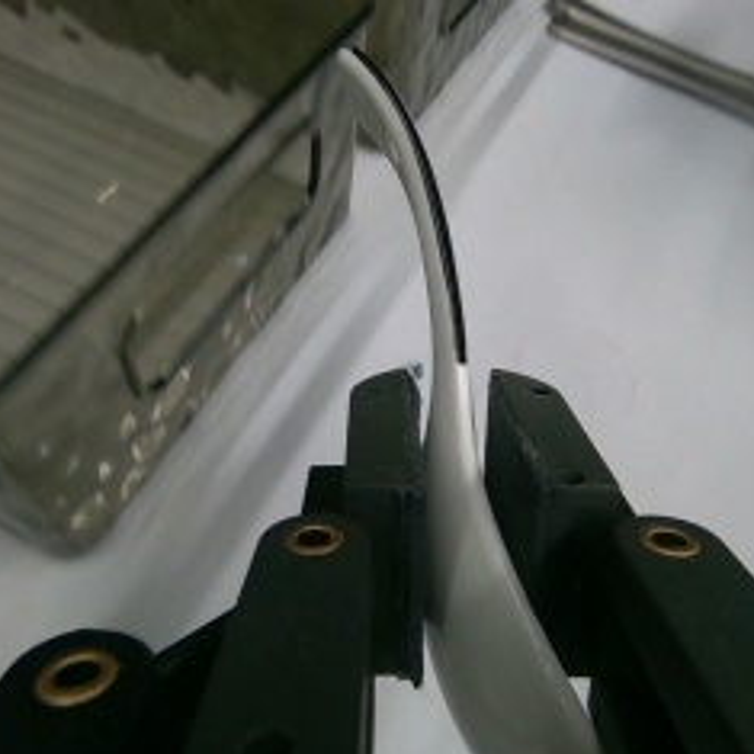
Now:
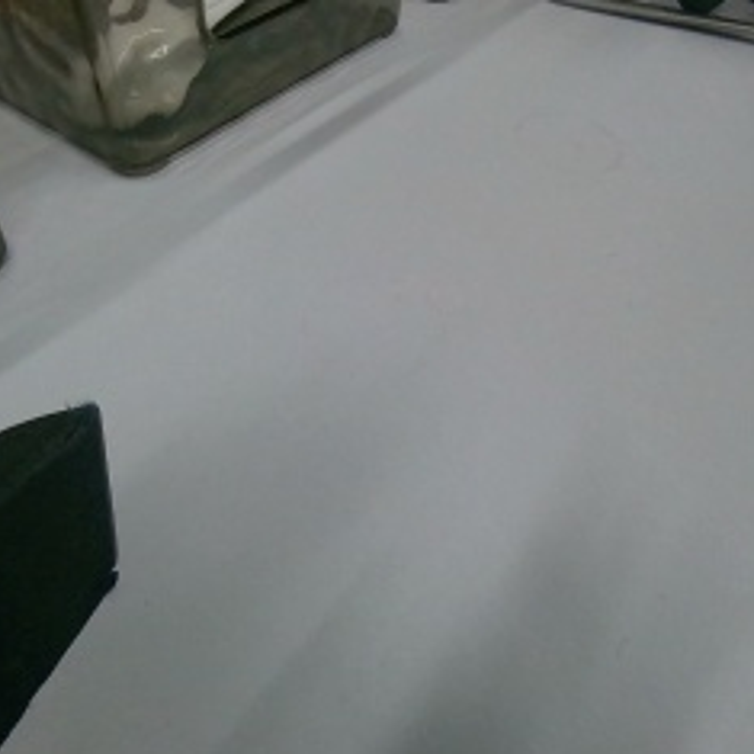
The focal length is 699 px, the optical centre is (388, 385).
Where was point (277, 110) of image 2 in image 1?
[232, 388]
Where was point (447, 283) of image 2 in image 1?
hidden
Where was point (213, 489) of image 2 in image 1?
out of view
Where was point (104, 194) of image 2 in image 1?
[45, 593]
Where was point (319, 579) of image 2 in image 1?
out of view
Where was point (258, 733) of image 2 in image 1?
out of view
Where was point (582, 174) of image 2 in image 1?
[598, 419]
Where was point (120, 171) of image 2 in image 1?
[59, 551]
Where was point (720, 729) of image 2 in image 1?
out of view
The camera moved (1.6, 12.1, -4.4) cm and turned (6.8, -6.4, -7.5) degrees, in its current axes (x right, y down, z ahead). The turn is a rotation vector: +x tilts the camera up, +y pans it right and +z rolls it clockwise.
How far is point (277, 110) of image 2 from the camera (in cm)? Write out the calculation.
Same point in image 1: (232, 388)
Lens distortion: small
Without the rotation = (232, 388) rotated by (-6.8, 6.4, 7.5) degrees = (307, 455)
Parallax in y = 455 − 110 = 345 px
Pixels from centre = 455 − 385 = 70 px
Depth = (focal length × move down − pixels from centre × move ahead) / parallax = (699 × 12.1 − 70 × (-4.4)) / 345 = (8457.9 − (-308)) / 345 = 8765.9 / 345 = 25.4 cm
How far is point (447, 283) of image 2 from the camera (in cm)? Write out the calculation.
Same point in image 1: hidden, so can't triangulate
Depth ≈ 20.7 cm
